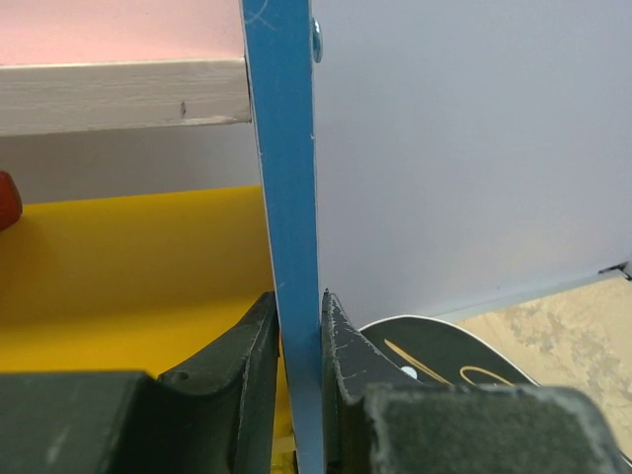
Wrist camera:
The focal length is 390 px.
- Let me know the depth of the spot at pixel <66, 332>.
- 8.1 inches
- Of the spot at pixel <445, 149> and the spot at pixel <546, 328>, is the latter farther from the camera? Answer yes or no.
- yes
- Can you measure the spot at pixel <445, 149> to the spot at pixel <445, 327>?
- 9.2 inches
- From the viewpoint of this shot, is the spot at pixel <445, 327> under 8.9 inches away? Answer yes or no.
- no
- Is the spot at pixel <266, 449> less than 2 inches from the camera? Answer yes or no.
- no
